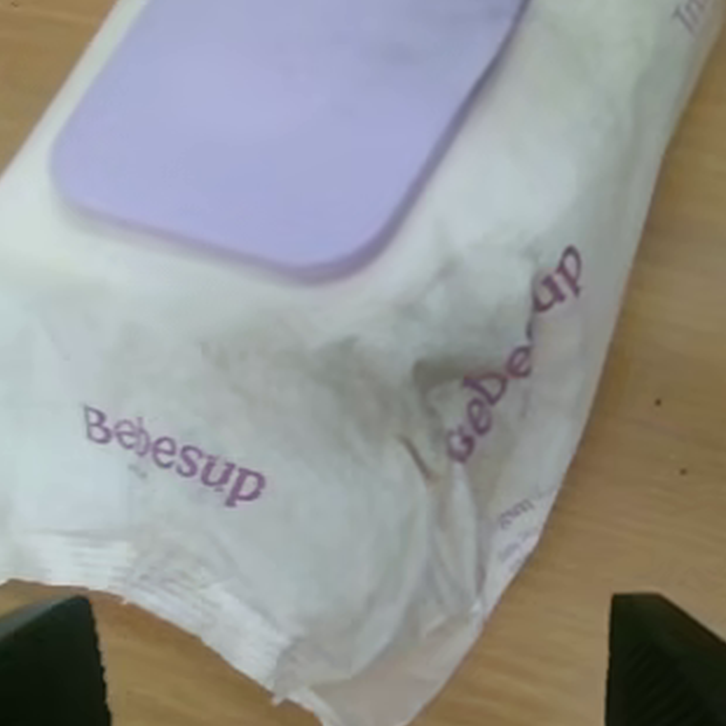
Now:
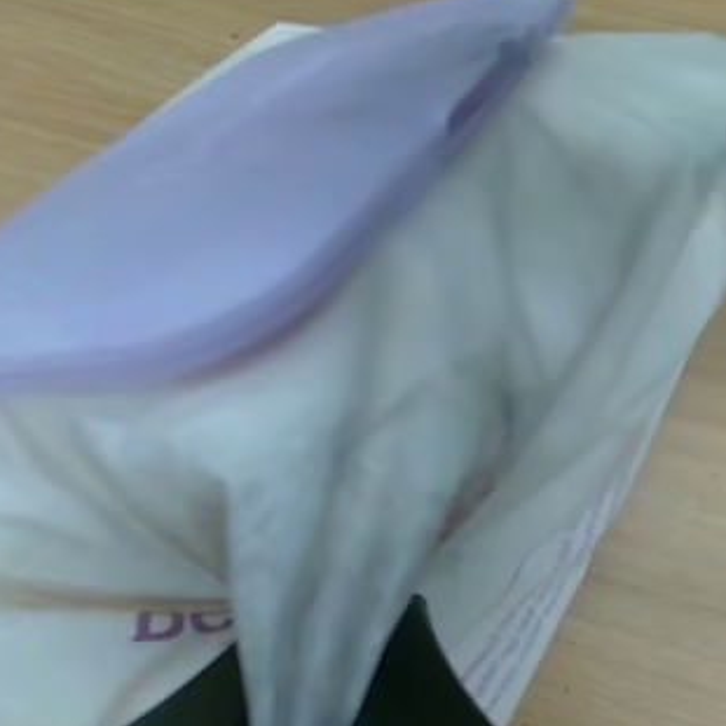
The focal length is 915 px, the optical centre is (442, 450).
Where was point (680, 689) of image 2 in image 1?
out of view
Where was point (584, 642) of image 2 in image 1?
out of view
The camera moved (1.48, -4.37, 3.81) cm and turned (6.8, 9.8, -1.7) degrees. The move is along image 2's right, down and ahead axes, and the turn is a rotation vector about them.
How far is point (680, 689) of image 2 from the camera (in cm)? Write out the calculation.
In image 1: out of view, so can't triangulate
Depth ≈ 18.9 cm
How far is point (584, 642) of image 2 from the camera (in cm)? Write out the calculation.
In image 1: out of view, so can't triangulate
Depth ≈ 19.2 cm
